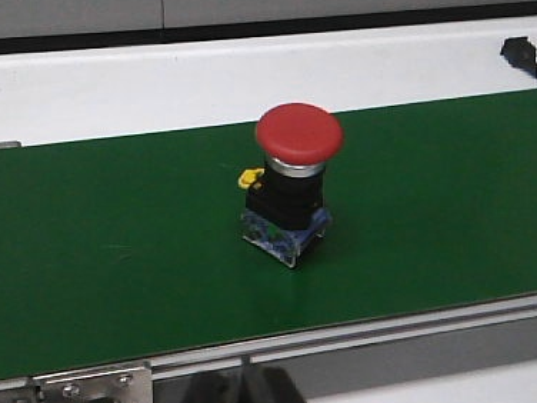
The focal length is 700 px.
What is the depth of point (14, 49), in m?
0.570
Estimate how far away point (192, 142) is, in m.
0.408
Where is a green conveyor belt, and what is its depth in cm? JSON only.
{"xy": [73, 255], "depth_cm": 35.4}
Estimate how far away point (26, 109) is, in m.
0.522
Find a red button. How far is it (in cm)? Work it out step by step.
Pixel: (299, 133)
Opposite edges: (256, 134), (342, 134)
Size in pixels = 342 − 256 = 86 px
Physical size ≈ 3.7 cm
Distance = focal length × physical size ÷ size in pixels = 700 × 3.7 ÷ 86 = 30.1 cm
